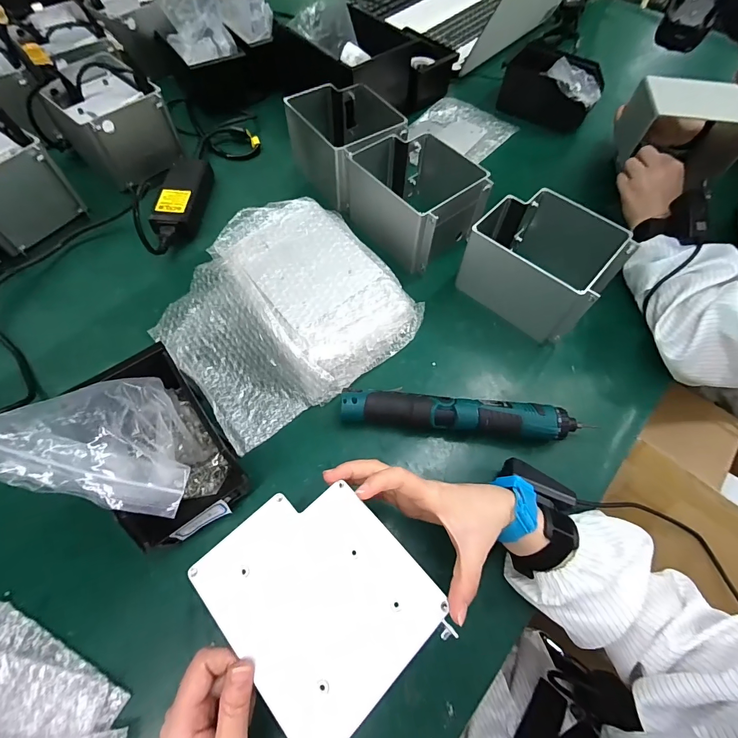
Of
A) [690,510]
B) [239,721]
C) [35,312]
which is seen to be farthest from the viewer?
[35,312]

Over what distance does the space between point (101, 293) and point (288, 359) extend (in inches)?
11.79

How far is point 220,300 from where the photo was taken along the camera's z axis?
437 millimetres

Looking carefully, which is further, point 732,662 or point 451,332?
point 451,332

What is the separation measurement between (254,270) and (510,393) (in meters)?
0.34

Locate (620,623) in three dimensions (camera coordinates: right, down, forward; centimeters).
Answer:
(20.7, 20.9, 30.7)

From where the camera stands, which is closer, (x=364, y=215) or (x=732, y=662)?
(x=732, y=662)

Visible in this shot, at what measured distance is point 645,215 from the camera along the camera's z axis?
52.4 centimetres

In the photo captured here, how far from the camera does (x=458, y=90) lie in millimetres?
793

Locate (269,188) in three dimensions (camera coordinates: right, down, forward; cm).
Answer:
(-17.2, -31.3, 64.6)

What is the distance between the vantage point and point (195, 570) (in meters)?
0.27

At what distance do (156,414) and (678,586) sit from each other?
493 millimetres

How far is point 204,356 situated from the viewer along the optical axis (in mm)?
455

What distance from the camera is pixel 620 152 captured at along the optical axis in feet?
1.97

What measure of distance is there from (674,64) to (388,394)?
1087 mm

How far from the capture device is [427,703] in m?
0.32

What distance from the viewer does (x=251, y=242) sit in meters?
0.47

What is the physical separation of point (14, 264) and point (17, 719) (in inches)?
20.57

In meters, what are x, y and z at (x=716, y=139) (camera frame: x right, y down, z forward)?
(0.540, -0.357, 0.581)

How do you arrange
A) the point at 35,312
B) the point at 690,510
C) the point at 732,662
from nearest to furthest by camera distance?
the point at 732,662 < the point at 690,510 < the point at 35,312

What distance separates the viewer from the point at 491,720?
0.38 m

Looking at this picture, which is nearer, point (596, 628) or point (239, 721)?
point (239, 721)

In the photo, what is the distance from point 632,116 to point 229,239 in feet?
2.06
